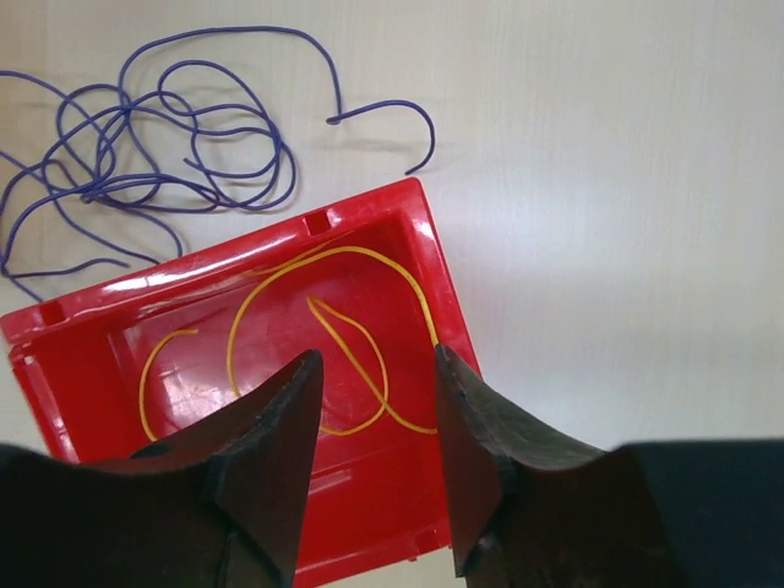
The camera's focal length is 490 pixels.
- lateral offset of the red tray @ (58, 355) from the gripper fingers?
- Left by 13 cm
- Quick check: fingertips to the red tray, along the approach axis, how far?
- 2 cm
